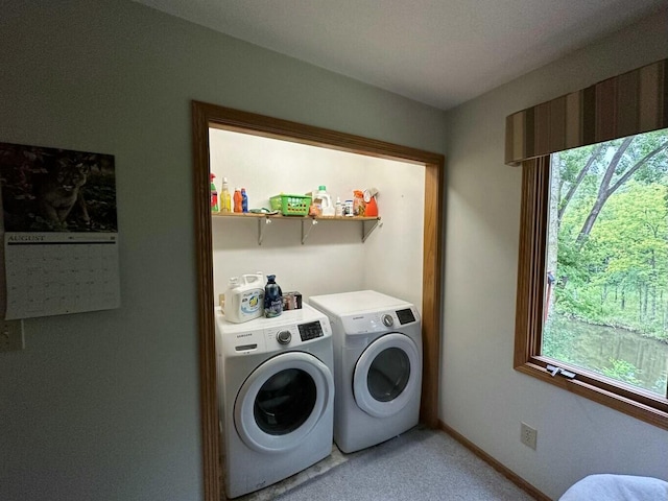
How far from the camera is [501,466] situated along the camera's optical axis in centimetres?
166

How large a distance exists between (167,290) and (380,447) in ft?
5.62

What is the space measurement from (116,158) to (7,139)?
10.9 inches

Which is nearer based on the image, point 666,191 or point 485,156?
point 666,191

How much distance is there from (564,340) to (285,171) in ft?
7.28

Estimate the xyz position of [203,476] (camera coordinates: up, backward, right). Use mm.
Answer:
(-1041, -1283, -603)

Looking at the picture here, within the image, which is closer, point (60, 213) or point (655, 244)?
point (60, 213)

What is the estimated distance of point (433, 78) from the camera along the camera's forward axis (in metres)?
1.56

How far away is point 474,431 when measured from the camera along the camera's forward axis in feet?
6.03

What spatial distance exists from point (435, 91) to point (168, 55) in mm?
1420

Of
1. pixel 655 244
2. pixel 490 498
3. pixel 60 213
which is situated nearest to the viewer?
pixel 60 213

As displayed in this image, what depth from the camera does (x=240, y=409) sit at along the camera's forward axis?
4.66 ft

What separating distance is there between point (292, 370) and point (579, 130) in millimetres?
1816

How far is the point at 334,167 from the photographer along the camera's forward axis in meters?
2.64

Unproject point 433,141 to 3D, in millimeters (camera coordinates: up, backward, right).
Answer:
(749, -1912, 684)

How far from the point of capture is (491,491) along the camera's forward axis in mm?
1548

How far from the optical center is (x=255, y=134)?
136 centimetres

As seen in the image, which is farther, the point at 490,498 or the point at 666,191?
the point at 490,498

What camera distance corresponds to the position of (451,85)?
5.32ft

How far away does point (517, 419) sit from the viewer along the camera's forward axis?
1590mm

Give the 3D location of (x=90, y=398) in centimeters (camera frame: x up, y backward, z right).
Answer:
(-56, -105, -92)

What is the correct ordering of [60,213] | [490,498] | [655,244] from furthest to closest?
[490,498], [655,244], [60,213]

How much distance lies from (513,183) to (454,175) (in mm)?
413
